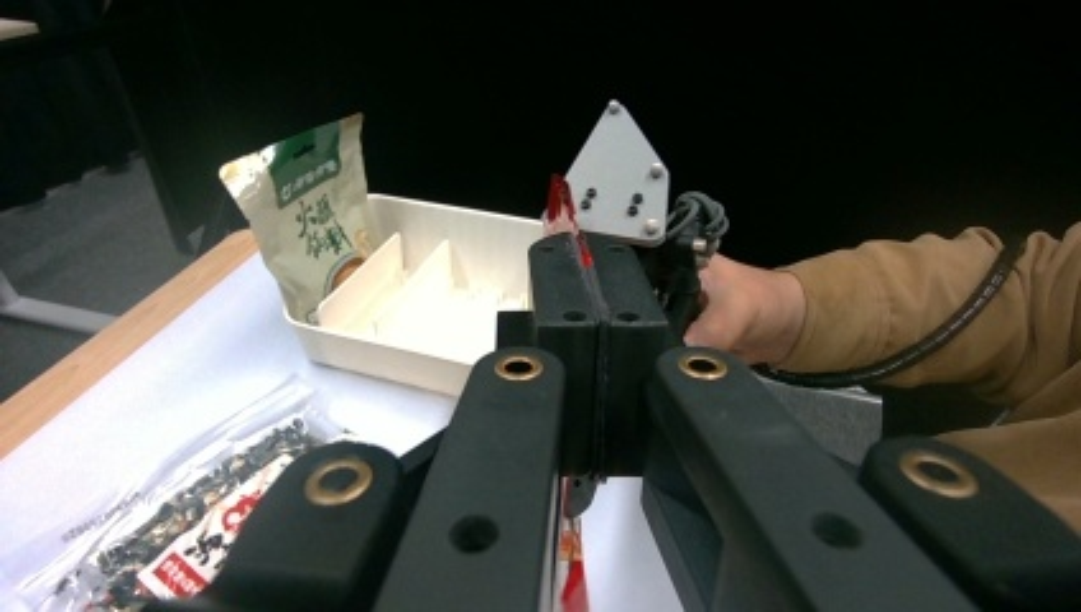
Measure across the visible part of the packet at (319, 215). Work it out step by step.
True span ≈ 12.0 cm
Edge pixels: (286, 137), (346, 276)
Span in the image = √((346 − 286)² + (276 − 137)²) = 151 px
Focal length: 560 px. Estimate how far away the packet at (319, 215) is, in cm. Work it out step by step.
Distance = focal length × true span / span in the image = 560 × 12.0 / 151 = 44.5 cm
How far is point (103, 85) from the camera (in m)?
2.163
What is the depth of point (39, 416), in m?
0.416
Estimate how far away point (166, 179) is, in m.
1.338
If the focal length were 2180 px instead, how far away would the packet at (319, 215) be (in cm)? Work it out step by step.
Distance = focal length × true span / span in the image = 2180 × 12.0 / 151 = 173.2 cm
